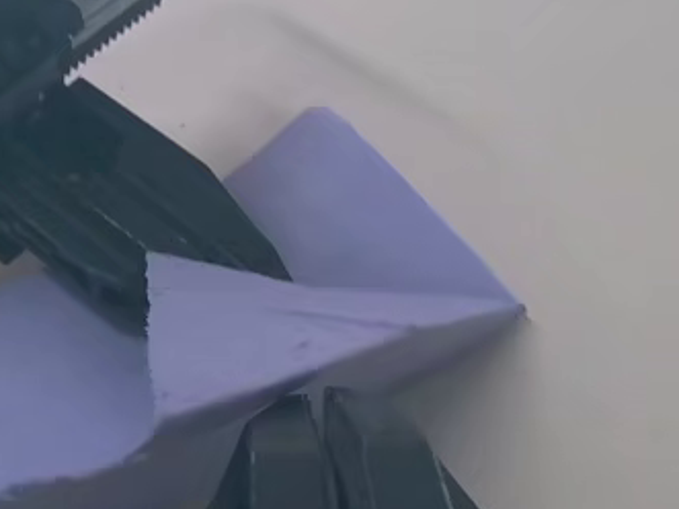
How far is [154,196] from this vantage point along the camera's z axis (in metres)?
0.151

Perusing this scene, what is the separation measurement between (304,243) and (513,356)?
0.047 meters

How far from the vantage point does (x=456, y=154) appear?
183mm

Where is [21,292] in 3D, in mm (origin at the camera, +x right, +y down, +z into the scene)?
(-65, 8, 159)

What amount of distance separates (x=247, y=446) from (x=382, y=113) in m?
0.134

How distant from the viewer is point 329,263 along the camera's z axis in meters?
0.160

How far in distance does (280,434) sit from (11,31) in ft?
0.362

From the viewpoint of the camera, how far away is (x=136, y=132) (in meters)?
0.160

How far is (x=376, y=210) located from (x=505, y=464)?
0.060 meters

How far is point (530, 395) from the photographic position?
14.3 cm

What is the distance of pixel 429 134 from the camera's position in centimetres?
19.0

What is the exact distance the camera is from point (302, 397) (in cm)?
8.5

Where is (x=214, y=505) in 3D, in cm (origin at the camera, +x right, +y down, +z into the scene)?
(-1.2, 2.3, 7.2)

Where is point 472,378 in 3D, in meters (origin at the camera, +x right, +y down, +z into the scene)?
(0.023, 0.022, 0.144)

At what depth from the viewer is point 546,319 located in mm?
151

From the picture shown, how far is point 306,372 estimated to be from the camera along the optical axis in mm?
85
